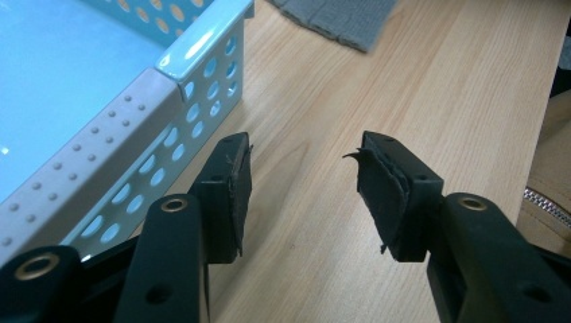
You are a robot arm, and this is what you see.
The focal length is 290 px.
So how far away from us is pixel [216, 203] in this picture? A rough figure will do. 8 cm
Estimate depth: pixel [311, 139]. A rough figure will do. 17 cm
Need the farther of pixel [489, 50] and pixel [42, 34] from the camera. pixel [489, 50]
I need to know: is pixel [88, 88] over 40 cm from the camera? no
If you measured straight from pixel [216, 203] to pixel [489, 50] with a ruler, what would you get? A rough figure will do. 25 cm
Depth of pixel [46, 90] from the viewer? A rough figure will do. 17 cm
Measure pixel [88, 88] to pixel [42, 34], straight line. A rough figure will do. 5 cm
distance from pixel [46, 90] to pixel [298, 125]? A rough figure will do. 15 cm
